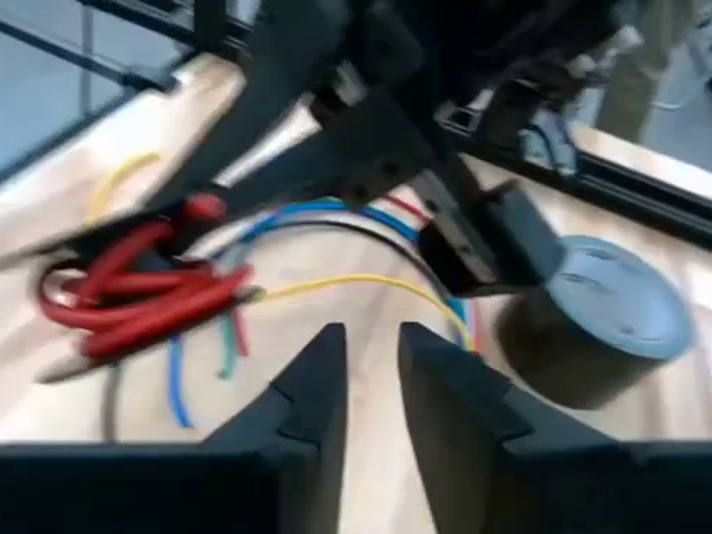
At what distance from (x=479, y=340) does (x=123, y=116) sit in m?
0.390

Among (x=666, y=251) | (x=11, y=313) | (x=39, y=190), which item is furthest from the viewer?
(x=666, y=251)

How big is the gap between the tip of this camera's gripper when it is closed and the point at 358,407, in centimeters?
21.6

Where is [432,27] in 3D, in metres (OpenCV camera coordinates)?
(0.023, -0.073, 0.147)

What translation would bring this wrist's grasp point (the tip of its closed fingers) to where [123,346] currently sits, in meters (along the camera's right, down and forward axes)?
(-0.058, 0.001, 0.001)

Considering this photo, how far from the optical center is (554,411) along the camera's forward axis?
6.9cm

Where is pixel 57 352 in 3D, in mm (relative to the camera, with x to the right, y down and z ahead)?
(-185, 53, 284)

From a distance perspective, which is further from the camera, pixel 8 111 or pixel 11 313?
pixel 8 111

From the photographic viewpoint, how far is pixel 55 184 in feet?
1.226

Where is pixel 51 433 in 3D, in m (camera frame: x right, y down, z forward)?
(-0.169, 0.092, 0.253)

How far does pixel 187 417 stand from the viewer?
0.276 metres

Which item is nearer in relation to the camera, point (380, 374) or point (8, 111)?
point (380, 374)

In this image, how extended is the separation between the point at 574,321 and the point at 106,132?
42.1 cm

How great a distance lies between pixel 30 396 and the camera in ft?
0.862

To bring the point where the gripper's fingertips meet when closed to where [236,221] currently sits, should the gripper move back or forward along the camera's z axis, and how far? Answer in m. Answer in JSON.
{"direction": "forward", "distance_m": 0.033}

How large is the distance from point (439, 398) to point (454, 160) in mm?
101

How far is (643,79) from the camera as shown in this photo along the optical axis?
155.1 cm

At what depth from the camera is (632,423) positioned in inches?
14.11

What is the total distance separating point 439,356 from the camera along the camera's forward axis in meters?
0.086

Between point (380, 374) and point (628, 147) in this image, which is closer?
point (380, 374)

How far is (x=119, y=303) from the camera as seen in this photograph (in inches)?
4.61

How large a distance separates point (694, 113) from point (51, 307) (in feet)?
12.095

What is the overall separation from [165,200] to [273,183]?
32 millimetres

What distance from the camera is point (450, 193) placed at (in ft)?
0.533

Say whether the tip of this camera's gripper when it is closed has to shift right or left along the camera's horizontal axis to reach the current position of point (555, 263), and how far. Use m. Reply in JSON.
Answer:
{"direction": "right", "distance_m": 0.061}

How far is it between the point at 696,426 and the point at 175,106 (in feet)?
1.759

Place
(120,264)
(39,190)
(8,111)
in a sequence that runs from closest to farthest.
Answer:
(120,264) < (39,190) < (8,111)
